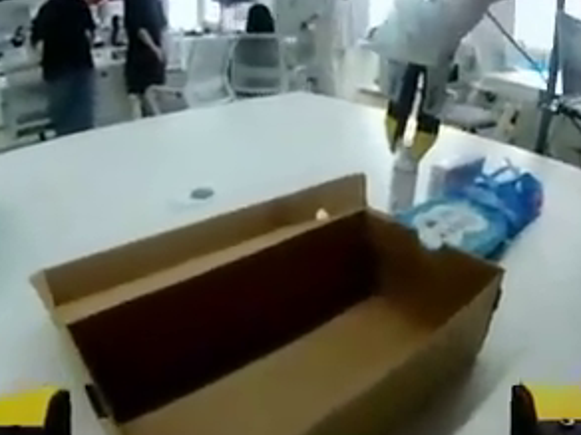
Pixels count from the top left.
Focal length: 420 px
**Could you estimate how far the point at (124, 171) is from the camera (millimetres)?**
I'd estimate 747 millimetres.

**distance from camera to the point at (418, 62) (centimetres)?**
41.3 centimetres, roughly.

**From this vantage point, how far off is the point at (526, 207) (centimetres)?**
It's roughly 53.5 centimetres from the lens.

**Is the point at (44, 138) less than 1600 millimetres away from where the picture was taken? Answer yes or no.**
no

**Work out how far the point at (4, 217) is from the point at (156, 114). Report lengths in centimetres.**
It's about 225.5 centimetres.

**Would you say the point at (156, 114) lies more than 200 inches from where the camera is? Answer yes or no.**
no

